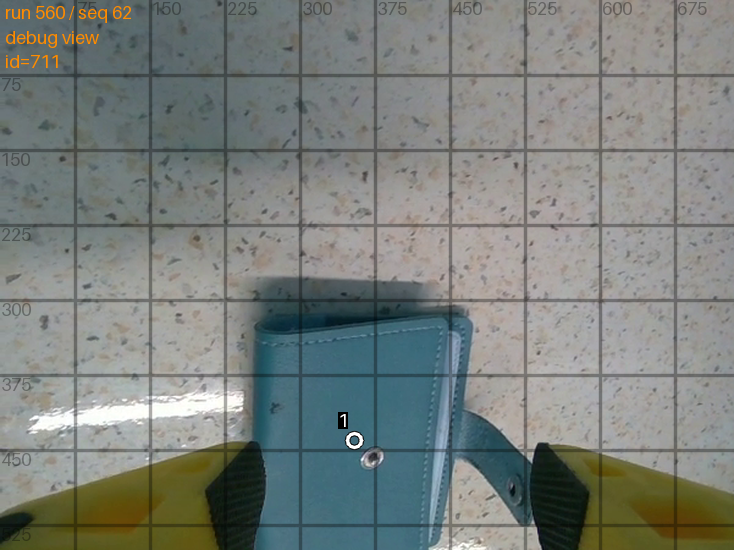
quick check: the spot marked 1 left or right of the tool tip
left
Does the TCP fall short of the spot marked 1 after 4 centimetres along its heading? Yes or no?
yes
